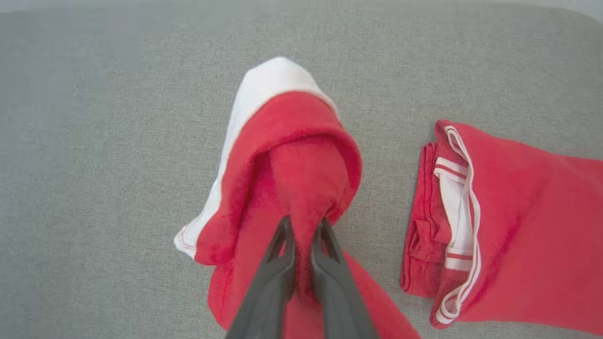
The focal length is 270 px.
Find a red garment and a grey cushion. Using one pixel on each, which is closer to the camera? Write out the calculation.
Red garment: at (528, 247), depth ~ 20.4 cm
Grey cushion: at (102, 85), depth ~ 29.6 cm
Compare the depths: 20.4 < 29.6
Closer: red garment
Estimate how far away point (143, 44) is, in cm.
31.4
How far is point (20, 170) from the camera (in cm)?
27.6
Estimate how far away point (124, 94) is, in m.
0.290
